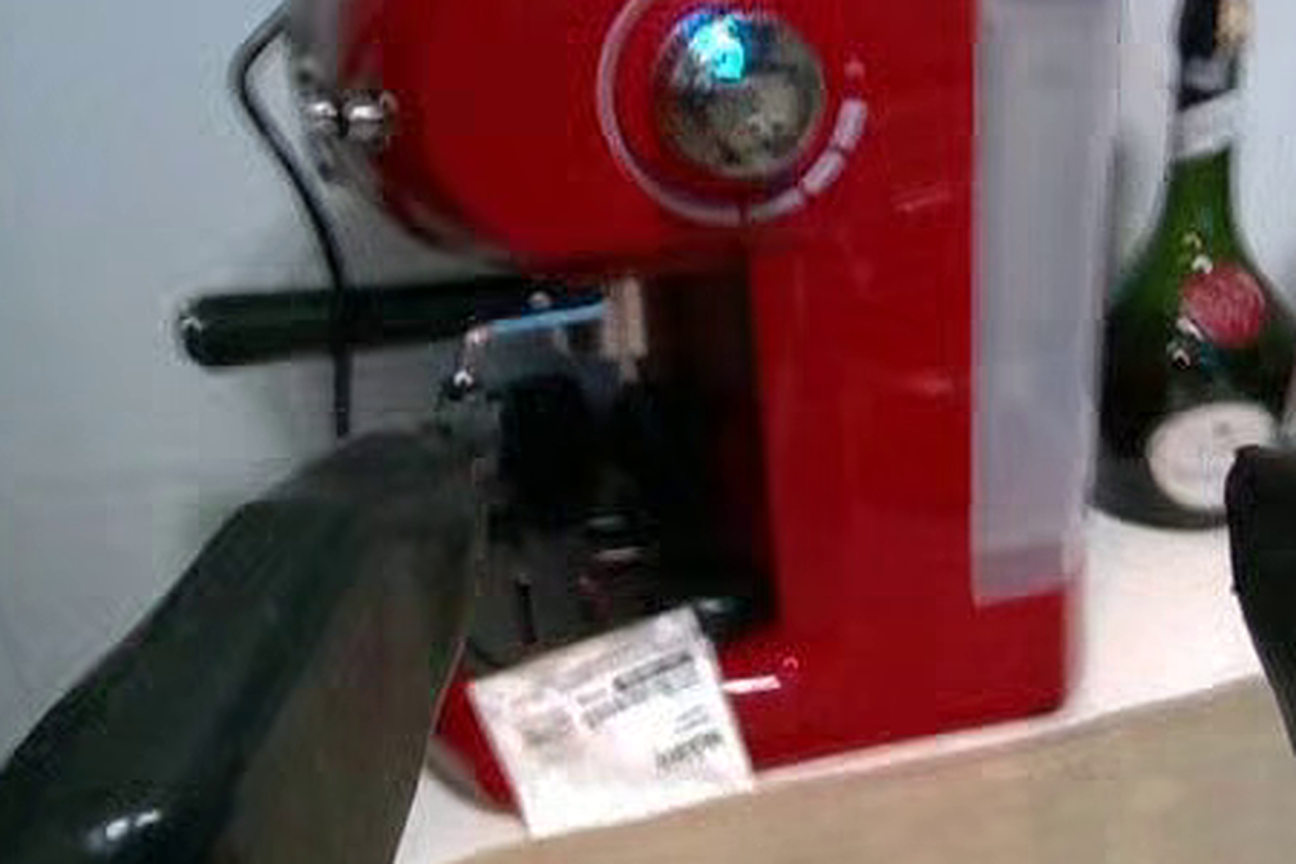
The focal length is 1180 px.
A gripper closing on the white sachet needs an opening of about seventy-six millimetres.
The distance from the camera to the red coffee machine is three hundred fifty-three millimetres.
